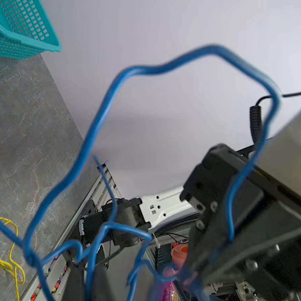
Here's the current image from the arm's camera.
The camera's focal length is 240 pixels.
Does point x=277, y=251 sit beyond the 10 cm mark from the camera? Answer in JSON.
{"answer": true}
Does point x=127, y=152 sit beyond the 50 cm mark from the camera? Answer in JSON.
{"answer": true}
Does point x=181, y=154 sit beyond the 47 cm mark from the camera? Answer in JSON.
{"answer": true}
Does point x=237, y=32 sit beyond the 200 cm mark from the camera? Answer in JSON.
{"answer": false}
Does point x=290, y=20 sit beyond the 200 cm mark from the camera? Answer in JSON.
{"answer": false}
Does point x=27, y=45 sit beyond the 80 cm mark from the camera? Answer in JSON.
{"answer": false}
